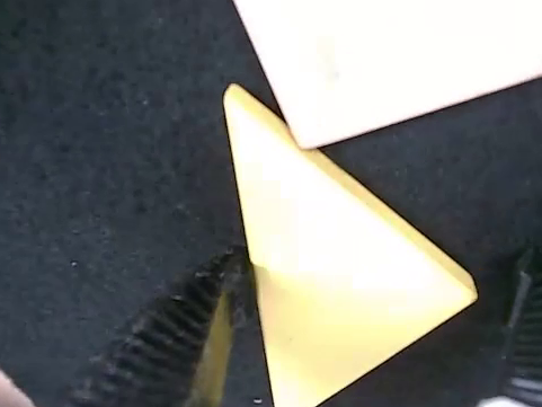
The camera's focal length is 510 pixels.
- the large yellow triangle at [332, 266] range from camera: 4 inches
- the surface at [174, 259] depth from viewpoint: 5 inches
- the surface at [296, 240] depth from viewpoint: 4 inches
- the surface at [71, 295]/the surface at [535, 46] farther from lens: the surface at [71, 295]
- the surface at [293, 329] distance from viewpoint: 5 inches
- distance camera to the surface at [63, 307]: 5 inches
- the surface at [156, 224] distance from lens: 5 inches
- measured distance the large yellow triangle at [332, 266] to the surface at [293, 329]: 1 inch
